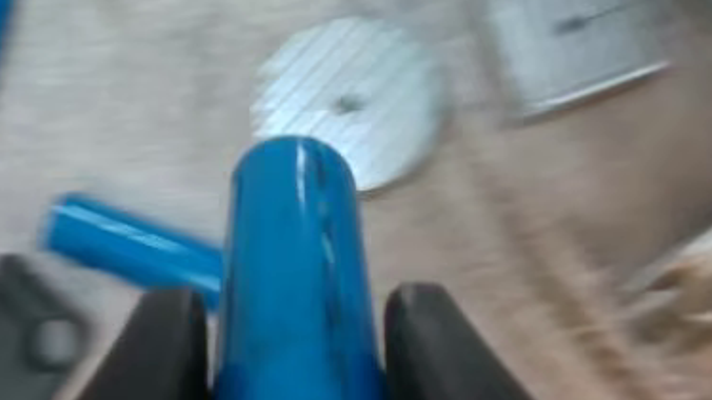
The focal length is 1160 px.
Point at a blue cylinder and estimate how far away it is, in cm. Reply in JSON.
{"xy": [301, 380], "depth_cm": 9.5}
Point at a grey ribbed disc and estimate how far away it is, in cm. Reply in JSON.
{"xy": [356, 84], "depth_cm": 32.1}
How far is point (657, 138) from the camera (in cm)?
33.5
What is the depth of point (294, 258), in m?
0.116
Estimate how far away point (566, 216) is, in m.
0.334
